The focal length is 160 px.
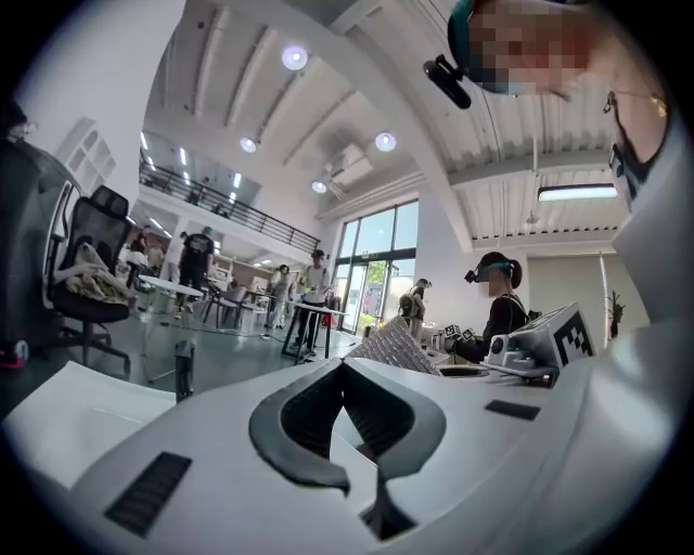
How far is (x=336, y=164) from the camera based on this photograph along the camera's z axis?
14.857 feet

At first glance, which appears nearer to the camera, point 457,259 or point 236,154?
point 457,259

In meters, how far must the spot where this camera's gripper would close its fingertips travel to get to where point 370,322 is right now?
4.464

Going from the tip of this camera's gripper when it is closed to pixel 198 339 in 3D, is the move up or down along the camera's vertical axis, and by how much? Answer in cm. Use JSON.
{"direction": "down", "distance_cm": 81.7}

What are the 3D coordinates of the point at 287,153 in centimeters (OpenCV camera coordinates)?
(-190.4, -402.6, 467.7)

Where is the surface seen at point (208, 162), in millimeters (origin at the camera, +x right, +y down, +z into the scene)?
(-4475, -3636, 3848)

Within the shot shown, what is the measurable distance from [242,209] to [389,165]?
5.133m

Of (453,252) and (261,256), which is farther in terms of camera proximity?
(261,256)

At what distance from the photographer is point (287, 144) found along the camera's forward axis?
4.333 meters

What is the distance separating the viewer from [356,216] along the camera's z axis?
590.6 cm

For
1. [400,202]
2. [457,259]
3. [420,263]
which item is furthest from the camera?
[400,202]

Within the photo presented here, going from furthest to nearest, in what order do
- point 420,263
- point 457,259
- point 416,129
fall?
1. point 420,263
2. point 457,259
3. point 416,129

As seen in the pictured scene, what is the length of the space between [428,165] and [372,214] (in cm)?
420.2

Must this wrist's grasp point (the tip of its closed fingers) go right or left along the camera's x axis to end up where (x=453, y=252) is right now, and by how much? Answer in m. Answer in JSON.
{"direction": "right", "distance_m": 2.329}

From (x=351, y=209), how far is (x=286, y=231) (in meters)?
2.635

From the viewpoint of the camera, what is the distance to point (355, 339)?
3.927 metres

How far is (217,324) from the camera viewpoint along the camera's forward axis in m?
2.212

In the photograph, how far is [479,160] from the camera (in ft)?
4.317

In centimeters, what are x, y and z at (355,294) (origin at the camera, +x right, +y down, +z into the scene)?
(34.4, 70.7, 503.0)

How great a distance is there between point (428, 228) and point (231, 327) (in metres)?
4.705

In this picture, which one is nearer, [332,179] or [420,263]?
[420,263]

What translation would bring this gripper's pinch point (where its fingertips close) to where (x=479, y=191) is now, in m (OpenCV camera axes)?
(1.866, -1.165, 1.624)

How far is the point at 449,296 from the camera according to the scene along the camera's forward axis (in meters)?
2.917

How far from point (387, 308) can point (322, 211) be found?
16.637 feet

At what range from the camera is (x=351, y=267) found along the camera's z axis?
5.489 metres

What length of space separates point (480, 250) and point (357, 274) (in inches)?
136.14

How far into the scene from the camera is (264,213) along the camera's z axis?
544.7 cm
